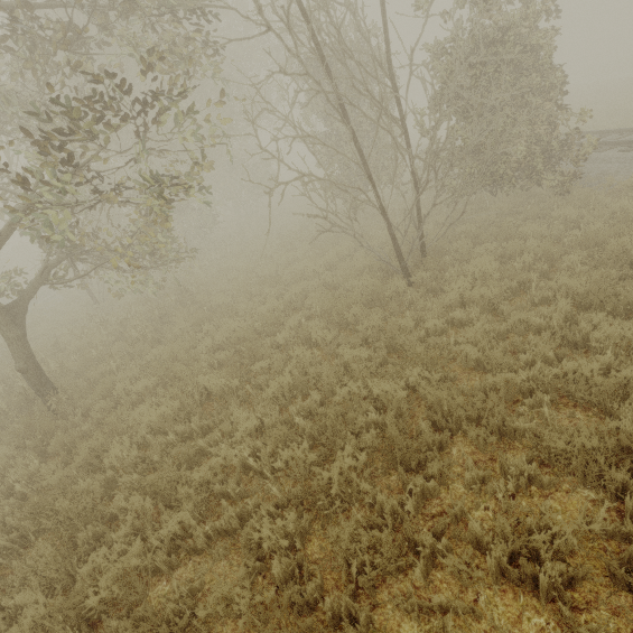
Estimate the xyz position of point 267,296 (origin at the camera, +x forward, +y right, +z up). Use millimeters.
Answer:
(10534, -1448, 578)

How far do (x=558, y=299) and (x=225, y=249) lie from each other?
45.0ft

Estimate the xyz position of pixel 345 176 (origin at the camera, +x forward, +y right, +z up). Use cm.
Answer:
(1399, 112, 537)

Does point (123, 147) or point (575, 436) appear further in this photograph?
point (123, 147)

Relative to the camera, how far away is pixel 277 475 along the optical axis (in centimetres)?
451

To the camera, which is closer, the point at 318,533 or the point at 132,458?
the point at 318,533

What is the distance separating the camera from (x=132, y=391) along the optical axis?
7300 mm

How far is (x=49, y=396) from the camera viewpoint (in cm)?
754

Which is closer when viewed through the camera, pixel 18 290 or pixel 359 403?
pixel 359 403

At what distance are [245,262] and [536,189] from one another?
1039 centimetres

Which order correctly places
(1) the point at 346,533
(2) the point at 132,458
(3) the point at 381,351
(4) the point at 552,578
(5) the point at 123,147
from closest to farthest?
(4) the point at 552,578 < (1) the point at 346,533 < (2) the point at 132,458 < (3) the point at 381,351 < (5) the point at 123,147

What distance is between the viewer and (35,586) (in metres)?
3.92

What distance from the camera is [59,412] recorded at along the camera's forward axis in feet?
24.9

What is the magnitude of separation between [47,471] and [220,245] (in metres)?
13.7

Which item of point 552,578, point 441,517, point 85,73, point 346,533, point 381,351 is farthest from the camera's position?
point 381,351

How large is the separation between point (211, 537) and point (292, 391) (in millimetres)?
2434

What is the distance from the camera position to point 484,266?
7.37 m

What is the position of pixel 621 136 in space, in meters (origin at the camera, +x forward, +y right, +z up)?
(13.10, 10.83, 6.39)

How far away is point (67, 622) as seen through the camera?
11.1 feet

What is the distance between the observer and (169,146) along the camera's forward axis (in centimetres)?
1738

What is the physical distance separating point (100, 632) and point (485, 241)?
1010 centimetres

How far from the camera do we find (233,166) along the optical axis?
69.5ft

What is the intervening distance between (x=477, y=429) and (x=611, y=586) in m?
1.64
